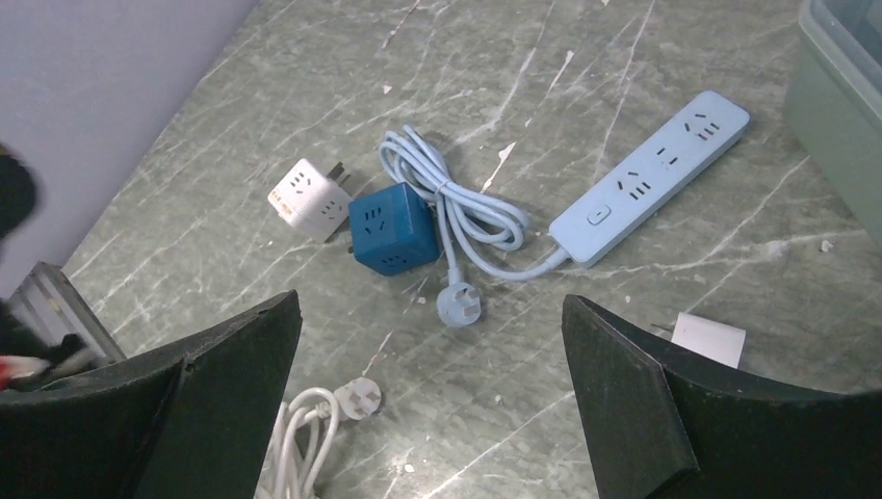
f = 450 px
Operator: To slide the blue casing near x=390, y=215 toward the pale blue power strip near x=702, y=130, which way do I push it, left or right, from the camera's view?
Robot: right
Operator: If image x increased to the left instead, would the x of the blue casing near x=390, y=215 minus the x of the pale blue power strip near x=702, y=130 be negative or positive?
Robot: positive
